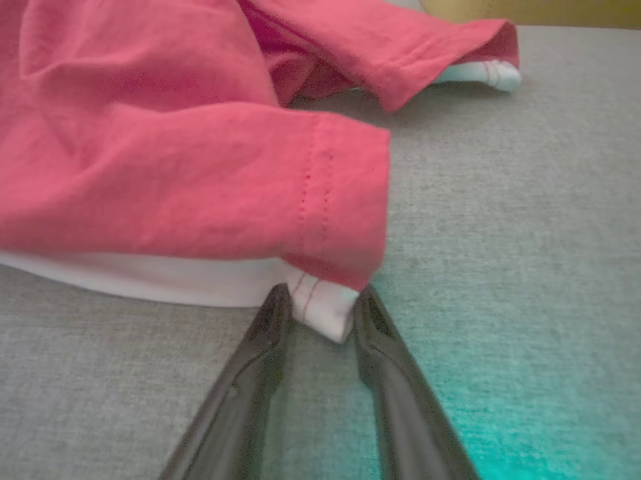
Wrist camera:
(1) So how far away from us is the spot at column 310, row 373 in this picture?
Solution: Roughly 8.5 centimetres.
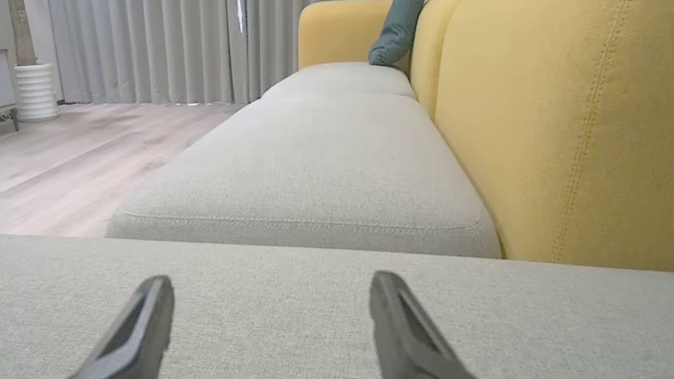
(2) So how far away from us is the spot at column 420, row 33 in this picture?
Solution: Roughly 218.4 centimetres.
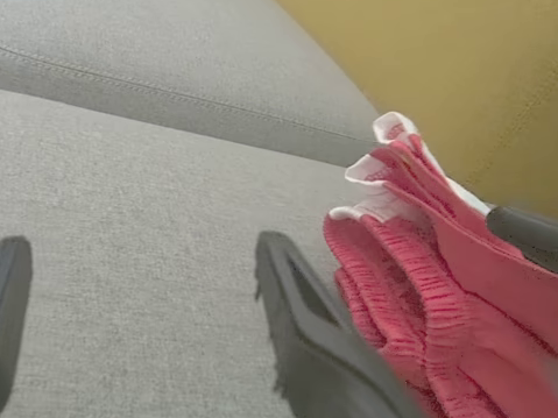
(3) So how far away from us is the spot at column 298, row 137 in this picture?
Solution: Roughly 65.6 centimetres.
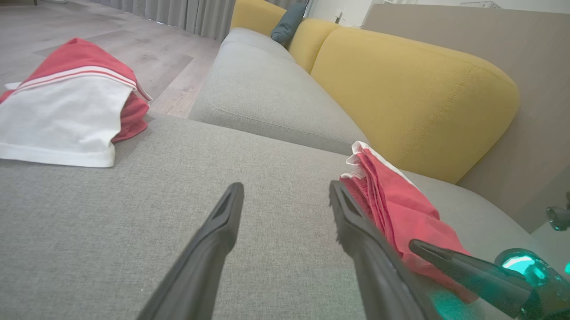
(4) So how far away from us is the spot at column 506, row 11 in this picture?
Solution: Roughly 71.2 centimetres.
